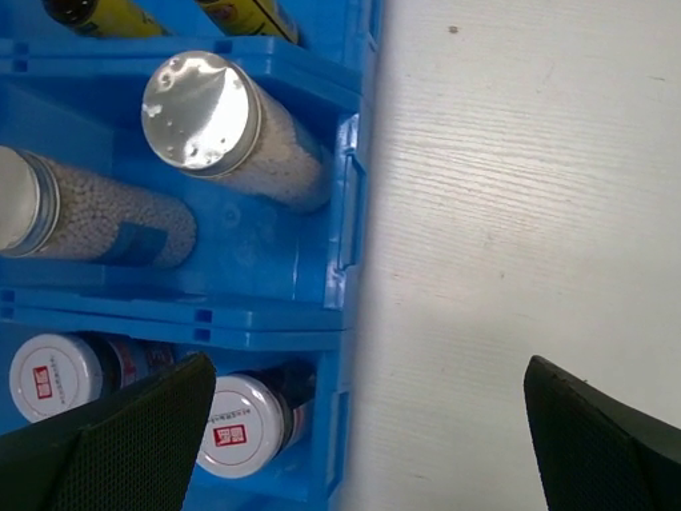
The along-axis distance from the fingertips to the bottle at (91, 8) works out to 25.5 centimeters.
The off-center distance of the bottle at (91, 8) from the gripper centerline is 17.6 centimeters left.
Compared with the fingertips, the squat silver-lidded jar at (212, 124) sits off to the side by 7.9 centimeters left.
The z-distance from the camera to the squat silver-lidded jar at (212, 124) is 24.7 centimeters.
